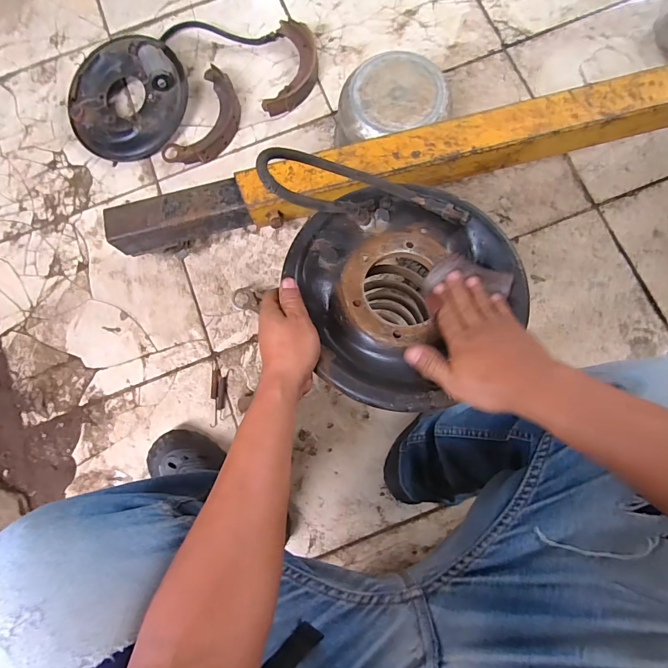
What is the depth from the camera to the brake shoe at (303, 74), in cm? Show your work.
Opposite edges: (297, 21), (275, 116)
Real span across the view ≈ 21.0 cm
Span in pixels = √((297 - 275)² + (116 - 21)²) = 98 px
Focal length ≈ 390 px
Depth = focal length · real span / span in pixels = 390 · 21.0 / 98 = 83.6 cm
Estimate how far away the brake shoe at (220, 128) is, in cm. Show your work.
Opposite edges: (219, 68), (167, 162)
Real span across the view ≈ 23.0 cm
Span in pixels = √((219 - 167)² + (162 - 68)²) = 107 px
Depth = focal length · real span / span in pixels = 390 · 23.0 / 107 = 83.8 cm
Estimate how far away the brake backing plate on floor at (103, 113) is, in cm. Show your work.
Opposite edges: (128, 34), (127, 162)
Real span across the view ≈ 27.2 cm
Span in pixels = √((128 - 127)² + (162 - 34)²) = 128 px
Depth = focal length · real span / span in pixels = 390 · 27.2 / 128 = 82.9 cm
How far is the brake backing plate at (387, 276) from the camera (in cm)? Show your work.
Opposite edges: (281, 276), (526, 276)
Real span across the view ≈ 27.5 cm
Span in pixels = 526 - 281 = 245 px
Depth = focal length · real span / span in pixels = 390 · 27.5 / 245 = 43.8 cm
